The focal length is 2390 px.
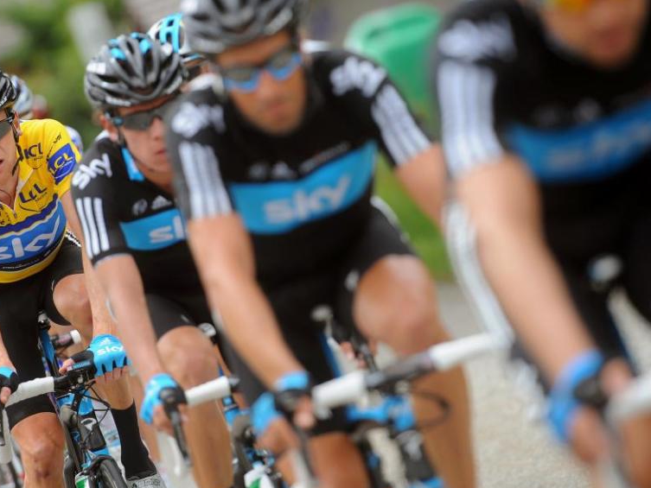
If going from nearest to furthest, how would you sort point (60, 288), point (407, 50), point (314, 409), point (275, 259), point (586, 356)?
point (586, 356) < point (314, 409) < point (275, 259) < point (60, 288) < point (407, 50)

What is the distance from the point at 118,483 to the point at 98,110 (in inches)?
71.8

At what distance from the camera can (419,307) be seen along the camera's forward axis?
8159 mm

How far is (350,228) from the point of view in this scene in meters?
8.88

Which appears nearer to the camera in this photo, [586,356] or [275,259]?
[586,356]

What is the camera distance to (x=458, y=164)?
6.25m

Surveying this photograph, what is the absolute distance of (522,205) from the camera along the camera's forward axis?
20.4ft

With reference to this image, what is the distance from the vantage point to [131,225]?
1123 cm

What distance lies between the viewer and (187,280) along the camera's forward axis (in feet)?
38.4

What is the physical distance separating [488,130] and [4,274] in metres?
8.21

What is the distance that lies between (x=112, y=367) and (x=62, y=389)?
1.06 ft

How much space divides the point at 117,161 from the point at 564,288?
17.1ft

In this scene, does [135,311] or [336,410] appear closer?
[336,410]

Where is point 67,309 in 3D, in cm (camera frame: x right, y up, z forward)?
(-147, -37, 1358)

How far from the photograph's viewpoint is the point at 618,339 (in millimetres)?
7312

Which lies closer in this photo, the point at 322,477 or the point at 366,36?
the point at 322,477

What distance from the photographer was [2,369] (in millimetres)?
11089

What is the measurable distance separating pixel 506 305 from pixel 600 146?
889 mm

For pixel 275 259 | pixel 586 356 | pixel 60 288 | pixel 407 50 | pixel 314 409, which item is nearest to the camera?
pixel 586 356

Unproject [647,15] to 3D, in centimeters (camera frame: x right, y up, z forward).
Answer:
(87, 62, 648)

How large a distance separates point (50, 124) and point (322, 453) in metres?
5.85

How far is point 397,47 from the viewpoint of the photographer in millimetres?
25994

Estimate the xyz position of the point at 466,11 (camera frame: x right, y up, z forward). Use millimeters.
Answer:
(385, 635, 6520)
